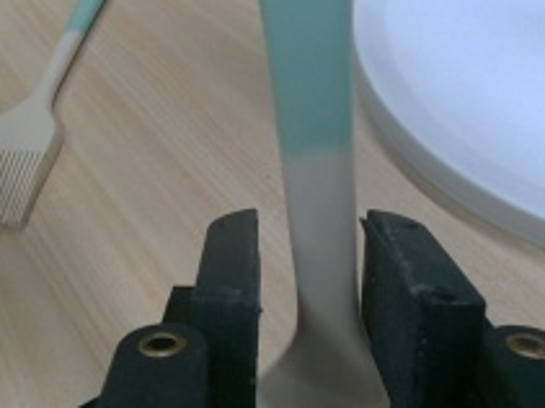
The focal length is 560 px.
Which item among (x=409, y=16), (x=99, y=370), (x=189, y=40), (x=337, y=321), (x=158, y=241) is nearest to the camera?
(x=337, y=321)

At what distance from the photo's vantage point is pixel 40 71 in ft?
0.784

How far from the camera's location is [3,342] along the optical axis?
16.8 cm

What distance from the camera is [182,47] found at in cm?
23.9

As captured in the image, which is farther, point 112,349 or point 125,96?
point 125,96

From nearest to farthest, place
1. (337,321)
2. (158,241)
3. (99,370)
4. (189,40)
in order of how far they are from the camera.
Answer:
(337,321) → (99,370) → (158,241) → (189,40)

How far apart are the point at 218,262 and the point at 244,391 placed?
2.0cm

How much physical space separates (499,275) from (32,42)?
21.6 centimetres

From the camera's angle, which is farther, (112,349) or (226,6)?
(226,6)

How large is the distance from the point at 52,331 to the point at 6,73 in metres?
0.128

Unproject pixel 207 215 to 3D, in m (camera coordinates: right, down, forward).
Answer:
(-0.022, 0.004, 0.187)

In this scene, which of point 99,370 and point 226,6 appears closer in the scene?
point 99,370

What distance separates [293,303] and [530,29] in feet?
0.446

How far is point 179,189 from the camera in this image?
7.68 inches

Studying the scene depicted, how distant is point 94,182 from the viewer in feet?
0.659

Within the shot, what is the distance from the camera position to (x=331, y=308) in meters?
0.101

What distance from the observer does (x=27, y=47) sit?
0.817ft

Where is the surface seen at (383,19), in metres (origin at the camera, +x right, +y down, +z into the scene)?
(0.043, -0.071, 0.220)

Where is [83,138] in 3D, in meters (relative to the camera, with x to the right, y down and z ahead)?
(-0.072, -0.025, 0.214)

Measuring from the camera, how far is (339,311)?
3.97 inches

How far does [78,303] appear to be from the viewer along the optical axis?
0.173 metres

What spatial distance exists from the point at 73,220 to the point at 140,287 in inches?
1.51

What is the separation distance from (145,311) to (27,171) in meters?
0.073
